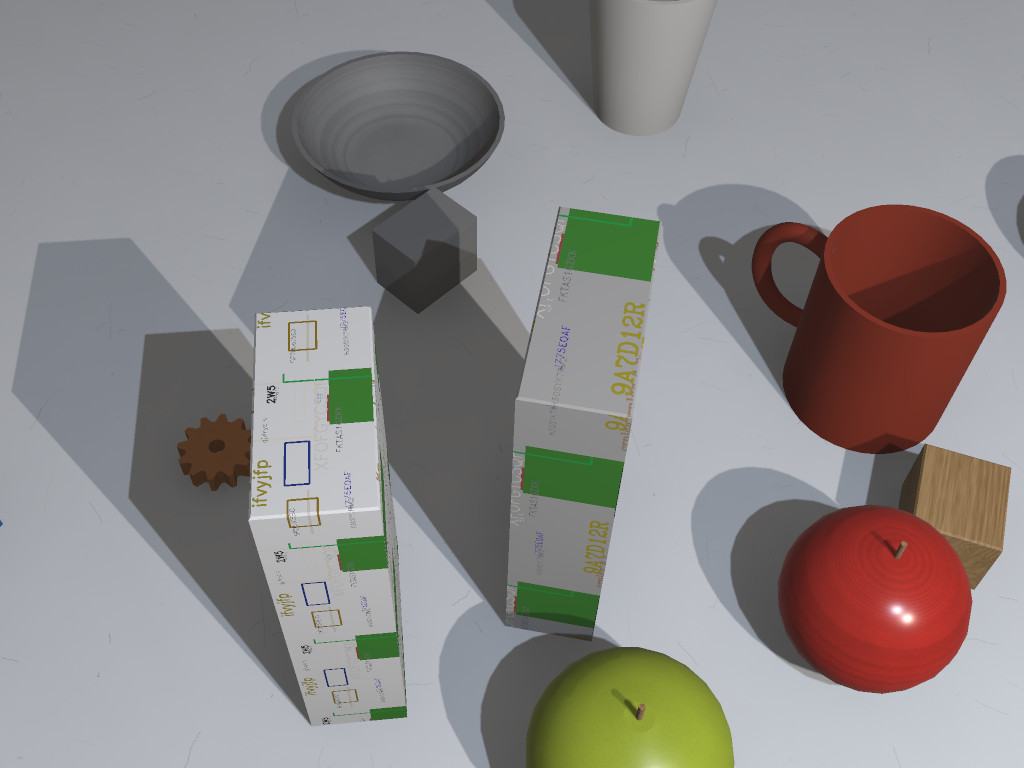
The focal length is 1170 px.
Which sits in front relative to the camera, the bowl at <398, 124> or the gear at <206, 447>? -> The gear is nearer the lens.
How far would I have to move to get from the box at <576, 417> to the gear at <206, 447> in a straight line, in mm? -> Around 248 millimeters, point to point.
Tell me the distance from the camera to the box at <576, 417>. In mm, please. -> Maybe 393 millimeters.
What's the depth of pixel <884, 305> in this frame, in mm? -> The depth is 619 millimeters.
Need depth of pixel <685, 476> from the camera. In mm, please. -> I'd say 581 millimeters.
